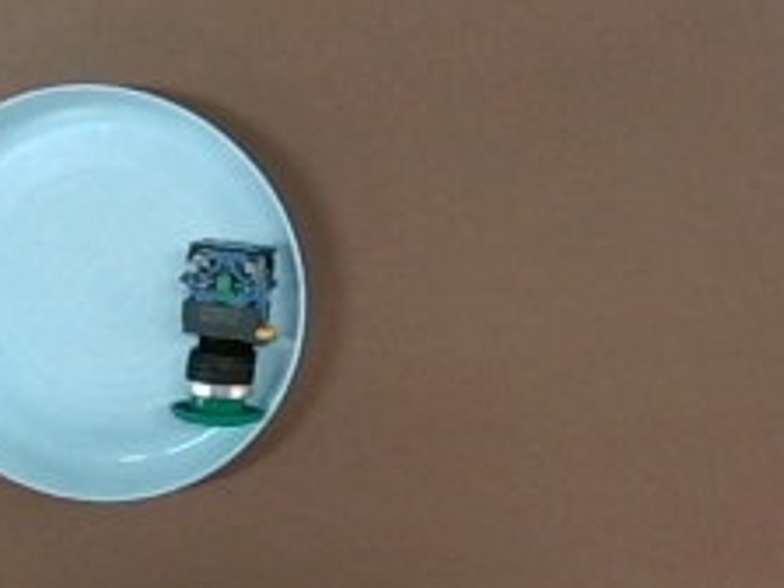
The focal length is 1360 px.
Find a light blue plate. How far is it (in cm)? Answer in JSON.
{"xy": [50, 218], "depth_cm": 59.8}
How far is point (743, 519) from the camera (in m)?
0.61
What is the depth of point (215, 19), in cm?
58.9
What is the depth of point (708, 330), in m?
0.60
